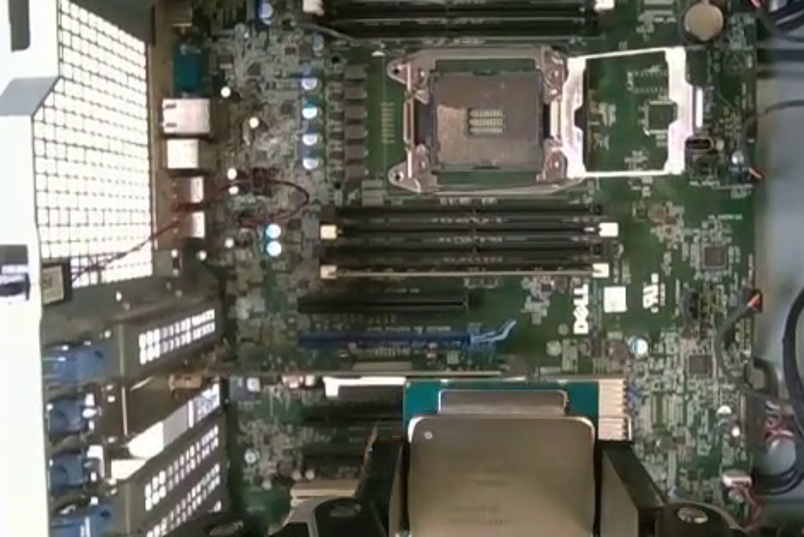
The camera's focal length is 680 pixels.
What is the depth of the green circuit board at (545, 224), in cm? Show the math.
Actual size ≈ 28.7 cm
Edges: (216, 224), (753, 224)
Apparent size = 753 − 216 = 537 px
Distance from the camera = focal length × actual size / apparent size = 680 × 28.7 / 537 = 36.3 cm
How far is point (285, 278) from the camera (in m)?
0.365
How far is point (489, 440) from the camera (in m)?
0.155
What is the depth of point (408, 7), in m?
0.354
